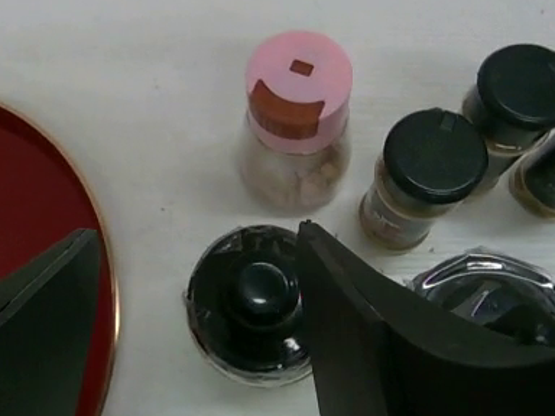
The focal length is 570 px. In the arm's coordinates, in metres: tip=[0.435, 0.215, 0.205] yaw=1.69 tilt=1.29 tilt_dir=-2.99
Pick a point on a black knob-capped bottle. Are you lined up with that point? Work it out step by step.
Black knob-capped bottle: pixel (250, 301)
Spot straight below the gripper: (222, 283)
Gap right in the image ≈ 0.010 m
Gap up in the image ≈ -0.009 m
Image right, in the arm's axes = (cos(yaw), sin(yaw)) = (cos(1.69), sin(1.69)) = (-0.119, 0.993)
Image up, in the arm's axes = (-sin(yaw), cos(yaw)) = (-0.993, -0.119)
Move = gap right × image right + gap up × image up = 0.010 × (-0.119, 0.993) + (-0.009) × (-0.993, -0.119) = (0.008, 0.011) m
New position = tip + move = (0.435, 0.215) + (0.008, 0.011) = (0.443, 0.226) m
Length of the move = √(0.008² + 0.011²) = 0.014 m
Lined up (within 0.02 m)? 0.014 < 0.02, so yes
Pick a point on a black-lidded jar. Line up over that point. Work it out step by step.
Black-lidded jar: pixel (435, 158)
Spot straight below the gripper: (222, 283)
Gap right in the image ≈ 0.084 m
Gap up in the image ≈ 0.051 m
Image right, in the arm's axes = (cos(yaw), sin(yaw)) = (cos(1.69), sin(1.69)) = (-0.119, 0.993)
Image up, in the arm's axes = (-sin(yaw), cos(yaw)) = (-0.993, -0.119)
Move = gap right × image right + gap up × image up = 0.084 × (-0.119, 0.993) + 0.051 × (-0.993, -0.119) = (-0.061, 0.077) m
New position = tip + move = (0.435, 0.215) + (-0.061, 0.077) = (0.374, 0.292) m
Length of the move = √((-0.061)² + 0.077²) = 0.098 m
Already lined up (within 0.02 m)? 0.098 ≥ 0.02, so no
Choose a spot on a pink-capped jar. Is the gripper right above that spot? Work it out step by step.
Pink-capped jar: pixel (299, 117)
Spot straight below the gripper: (222, 283)
Gap right in the image ≈ 0.031 m
Gap up in the image ≈ 0.073 m
Image right, in the arm's axes = (cos(yaw), sin(yaw)) = (cos(1.69), sin(1.69)) = (-0.119, 0.993)
Image up, in the arm's axes = (-sin(yaw), cos(yaw)) = (-0.993, -0.119)
Move = gap right × image right + gap up × image up = 0.031 × (-0.119, 0.993) + 0.073 × (-0.993, -0.119) = (-0.076, 0.022) m
New position = tip + move = (0.435, 0.215) + (-0.076, 0.022) = (0.359, 0.237) m
Length of the move = √((-0.076)² + 0.022²) = 0.079 m
Lined up (within 0.02 m)? 0.079 ≥ 0.02, so no
